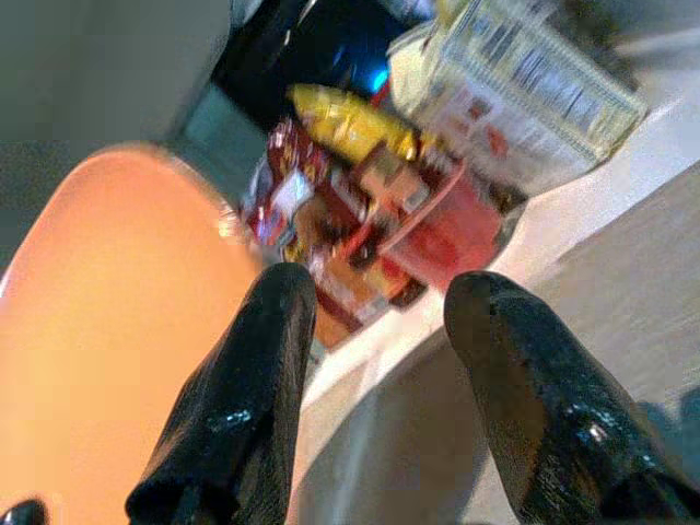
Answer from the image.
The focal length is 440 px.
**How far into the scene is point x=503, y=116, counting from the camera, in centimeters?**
about 37.5 cm

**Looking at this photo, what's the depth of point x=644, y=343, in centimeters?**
about 17.9 cm

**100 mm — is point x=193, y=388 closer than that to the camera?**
yes

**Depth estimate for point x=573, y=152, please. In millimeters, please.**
about 367 mm

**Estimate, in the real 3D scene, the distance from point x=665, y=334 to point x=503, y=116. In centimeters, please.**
about 25.2 cm

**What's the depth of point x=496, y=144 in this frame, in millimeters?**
about 415 mm

